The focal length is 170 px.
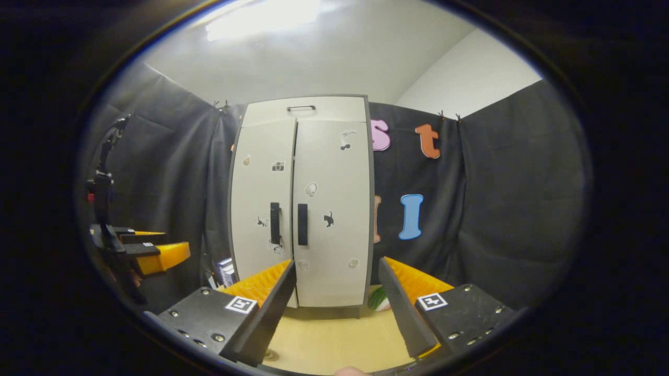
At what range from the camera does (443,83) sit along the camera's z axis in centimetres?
114.3

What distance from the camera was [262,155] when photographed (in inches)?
22.12

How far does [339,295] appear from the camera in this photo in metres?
0.517

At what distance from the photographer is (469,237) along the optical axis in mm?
833

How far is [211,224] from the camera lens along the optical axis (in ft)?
2.695

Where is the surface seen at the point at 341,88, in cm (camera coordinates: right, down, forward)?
(9.1, -171.2, 201.1)

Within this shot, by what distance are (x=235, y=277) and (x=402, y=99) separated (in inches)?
112.63

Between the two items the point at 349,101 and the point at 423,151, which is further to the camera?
the point at 423,151

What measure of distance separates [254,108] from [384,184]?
31.98 inches

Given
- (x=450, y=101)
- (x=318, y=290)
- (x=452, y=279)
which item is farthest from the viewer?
(x=450, y=101)

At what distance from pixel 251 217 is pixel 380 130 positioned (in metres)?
0.893

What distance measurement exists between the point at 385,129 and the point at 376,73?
5.022 feet

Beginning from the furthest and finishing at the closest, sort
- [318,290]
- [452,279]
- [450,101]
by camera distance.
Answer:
[450,101] → [452,279] → [318,290]

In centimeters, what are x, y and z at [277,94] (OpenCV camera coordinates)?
(-86.8, -166.3, 202.3)

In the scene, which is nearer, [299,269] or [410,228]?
[299,269]

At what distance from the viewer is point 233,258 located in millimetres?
526

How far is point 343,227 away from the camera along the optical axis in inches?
21.30

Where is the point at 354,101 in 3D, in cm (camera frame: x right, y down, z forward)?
(8.2, -43.4, 61.0)

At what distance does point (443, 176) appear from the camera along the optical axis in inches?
37.89

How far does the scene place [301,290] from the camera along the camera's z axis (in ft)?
1.697

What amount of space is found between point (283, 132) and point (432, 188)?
937 mm

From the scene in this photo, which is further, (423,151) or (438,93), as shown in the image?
(438,93)

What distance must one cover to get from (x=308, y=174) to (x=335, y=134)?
191mm
